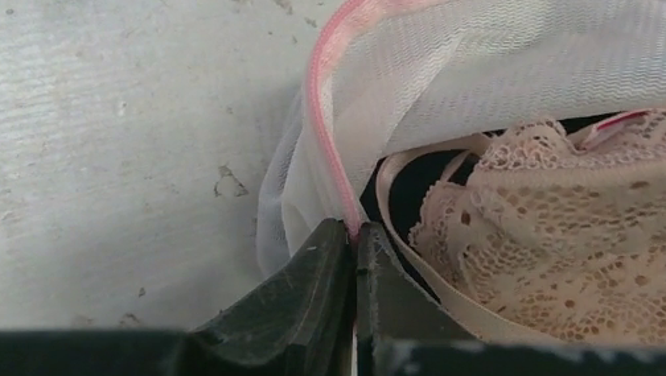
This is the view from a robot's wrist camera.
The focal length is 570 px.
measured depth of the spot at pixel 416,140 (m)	0.153
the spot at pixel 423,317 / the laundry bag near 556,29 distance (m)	0.100
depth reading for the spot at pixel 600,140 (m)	0.135
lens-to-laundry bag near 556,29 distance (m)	0.148
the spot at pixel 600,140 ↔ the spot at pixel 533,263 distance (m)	0.034
